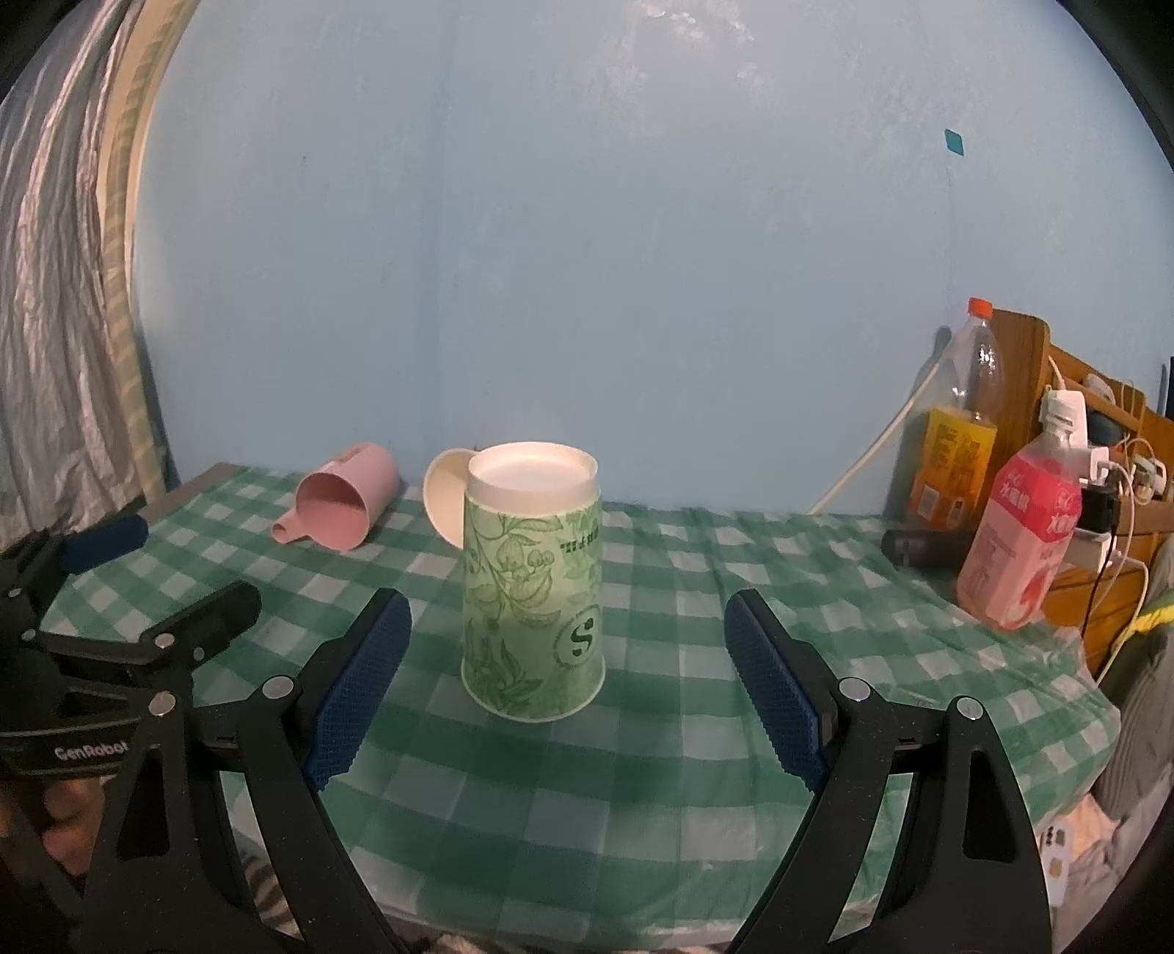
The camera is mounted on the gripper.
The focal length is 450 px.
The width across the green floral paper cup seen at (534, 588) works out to sixty-four millimetres.
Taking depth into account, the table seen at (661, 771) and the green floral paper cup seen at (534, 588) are one hundred sixteen millimetres apart.
